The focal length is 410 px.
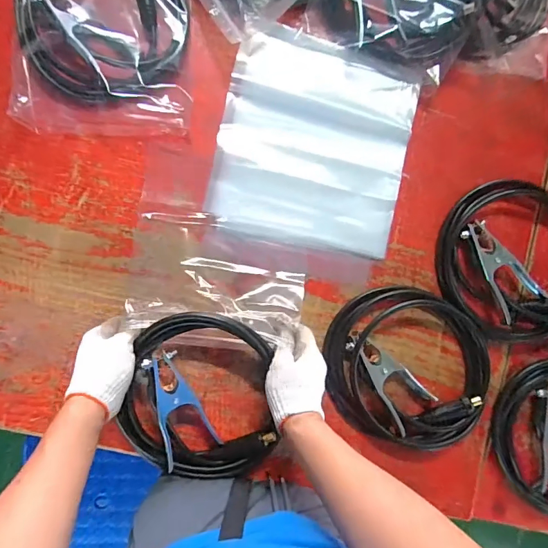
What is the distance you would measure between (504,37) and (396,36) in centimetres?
19.9

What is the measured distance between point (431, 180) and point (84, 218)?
533mm

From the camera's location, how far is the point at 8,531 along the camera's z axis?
345mm

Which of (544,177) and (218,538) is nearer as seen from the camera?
(218,538)

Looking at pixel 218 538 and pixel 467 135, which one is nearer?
pixel 218 538

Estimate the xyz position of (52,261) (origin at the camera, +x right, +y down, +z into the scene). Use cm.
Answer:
(-31.0, -1.8, 57.6)

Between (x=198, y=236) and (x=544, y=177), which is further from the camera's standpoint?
(x=544, y=177)

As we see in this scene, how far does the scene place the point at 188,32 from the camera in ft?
1.957

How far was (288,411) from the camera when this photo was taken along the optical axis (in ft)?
1.658

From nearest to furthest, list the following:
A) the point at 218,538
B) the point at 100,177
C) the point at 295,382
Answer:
the point at 218,538 < the point at 295,382 < the point at 100,177

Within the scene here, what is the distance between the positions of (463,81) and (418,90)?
8.6 centimetres

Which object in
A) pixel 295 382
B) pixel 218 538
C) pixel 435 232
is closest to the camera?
pixel 218 538

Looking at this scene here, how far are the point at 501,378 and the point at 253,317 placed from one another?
407 millimetres

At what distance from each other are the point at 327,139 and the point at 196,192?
212mm

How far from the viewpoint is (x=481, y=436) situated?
0.642 meters

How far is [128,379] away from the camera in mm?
501

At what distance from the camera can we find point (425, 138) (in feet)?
2.147

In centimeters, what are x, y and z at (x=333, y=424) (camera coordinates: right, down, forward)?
(9.1, 23.2, 63.5)

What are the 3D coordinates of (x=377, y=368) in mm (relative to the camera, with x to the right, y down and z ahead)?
(152, 139, 606)

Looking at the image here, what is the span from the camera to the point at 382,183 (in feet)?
2.041

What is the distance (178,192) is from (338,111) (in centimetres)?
26.9

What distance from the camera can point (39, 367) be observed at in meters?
0.569

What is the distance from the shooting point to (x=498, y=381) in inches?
25.62
